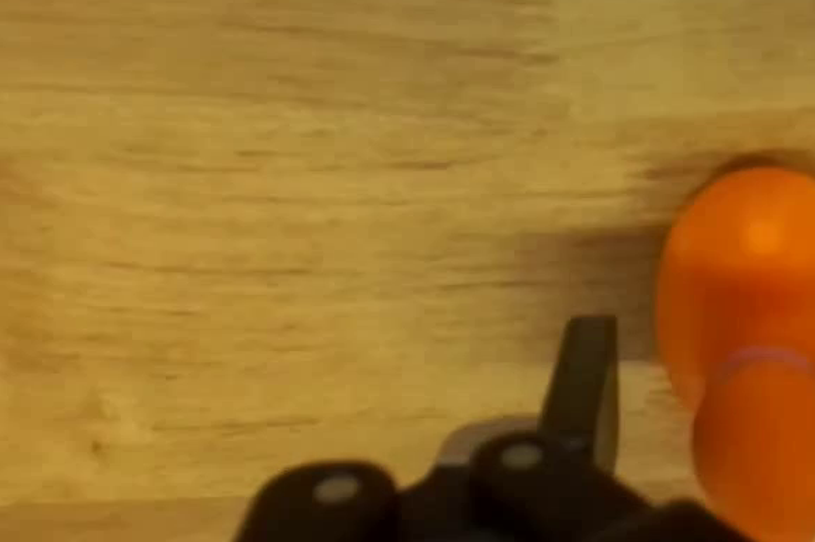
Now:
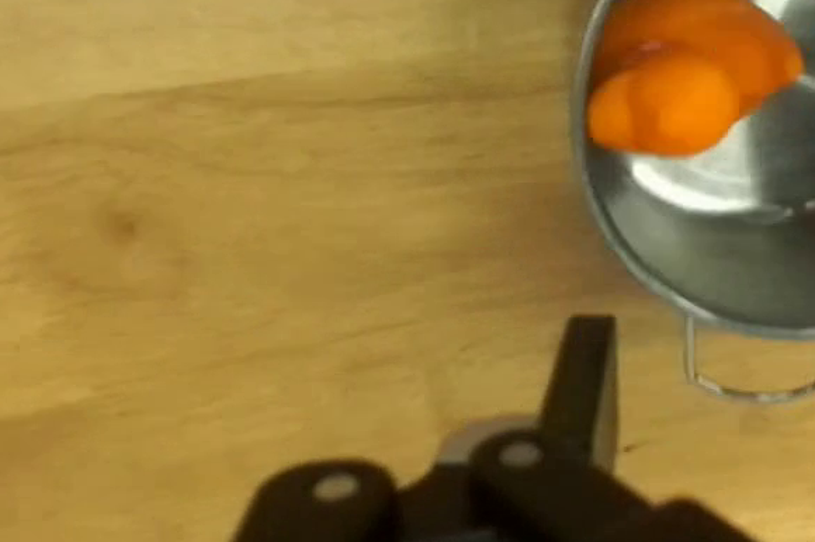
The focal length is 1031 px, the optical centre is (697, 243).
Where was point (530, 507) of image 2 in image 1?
on the gripper
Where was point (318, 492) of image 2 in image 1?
on the gripper
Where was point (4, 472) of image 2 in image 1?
out of view
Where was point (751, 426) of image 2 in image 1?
out of view
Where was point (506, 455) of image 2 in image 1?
on the gripper
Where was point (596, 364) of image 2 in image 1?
on the gripper
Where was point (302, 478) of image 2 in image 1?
on the gripper
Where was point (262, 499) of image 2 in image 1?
on the gripper
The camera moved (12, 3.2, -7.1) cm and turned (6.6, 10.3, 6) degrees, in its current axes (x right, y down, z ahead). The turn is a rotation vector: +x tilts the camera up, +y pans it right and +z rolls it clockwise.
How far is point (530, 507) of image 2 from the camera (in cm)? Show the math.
Same point in image 1: it moves with the camera, so can't triangulate
Estimated depth ≈ 10.5 cm
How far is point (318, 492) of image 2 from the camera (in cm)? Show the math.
Same point in image 1: it moves with the camera, so can't triangulate
Estimated depth ≈ 10.5 cm
